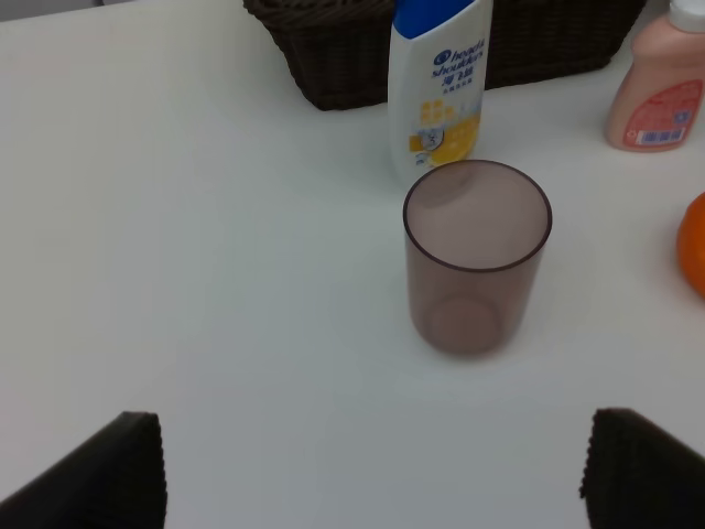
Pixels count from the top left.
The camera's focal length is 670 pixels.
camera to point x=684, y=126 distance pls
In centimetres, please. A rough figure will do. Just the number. 46
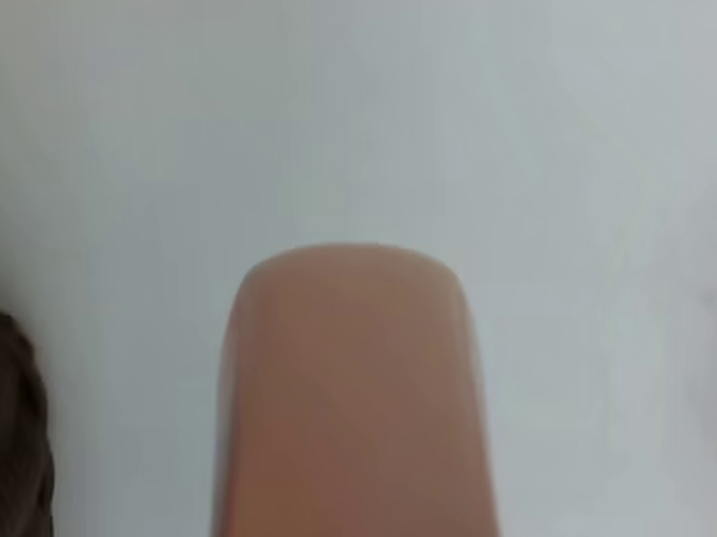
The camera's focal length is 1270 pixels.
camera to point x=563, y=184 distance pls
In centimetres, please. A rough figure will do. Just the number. 24
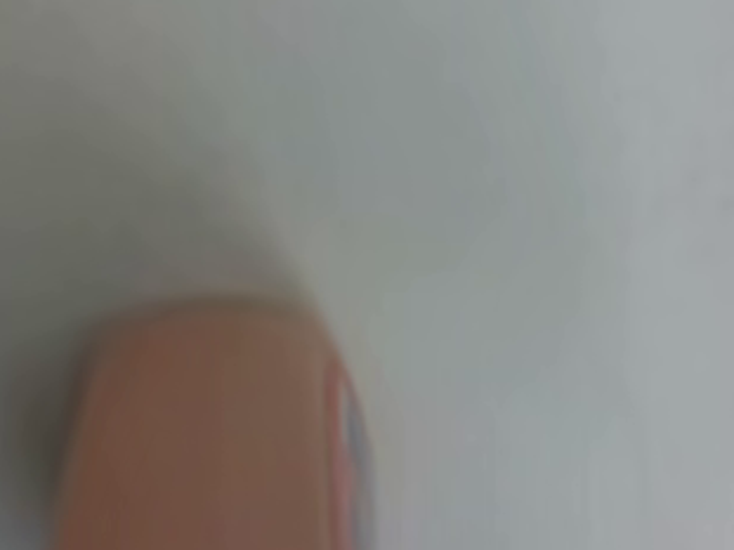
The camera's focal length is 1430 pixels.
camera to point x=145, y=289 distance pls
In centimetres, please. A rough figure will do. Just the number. 14
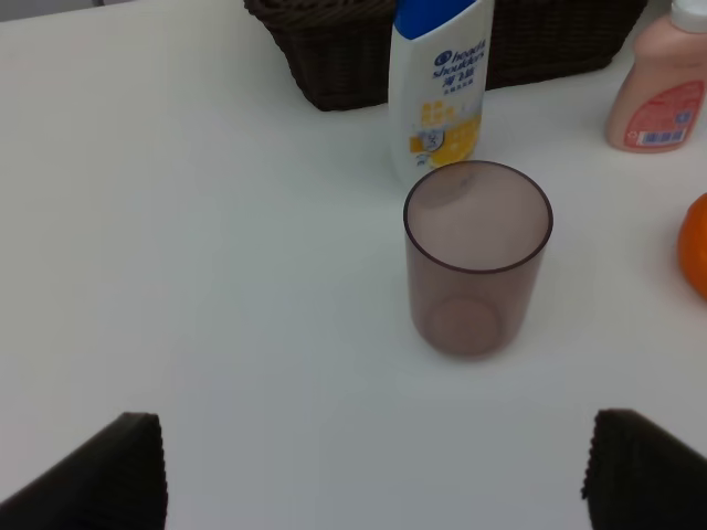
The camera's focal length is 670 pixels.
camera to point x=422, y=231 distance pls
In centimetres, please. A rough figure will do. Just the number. 35
